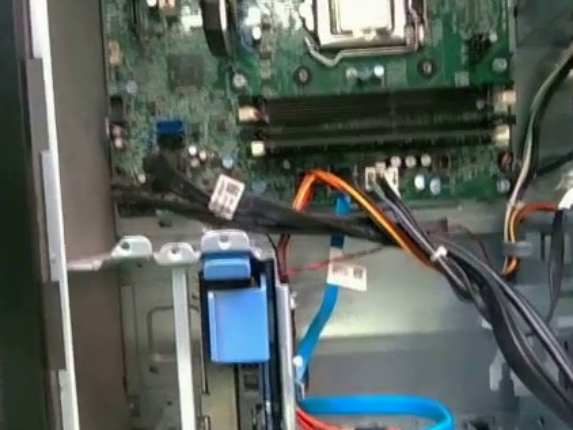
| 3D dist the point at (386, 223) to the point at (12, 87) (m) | 0.186 |
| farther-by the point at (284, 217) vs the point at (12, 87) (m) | 0.096 |
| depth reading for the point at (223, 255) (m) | 0.194 |
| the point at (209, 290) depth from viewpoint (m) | 0.193 |
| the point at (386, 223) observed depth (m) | 0.284 |
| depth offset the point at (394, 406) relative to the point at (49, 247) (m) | 0.052 |
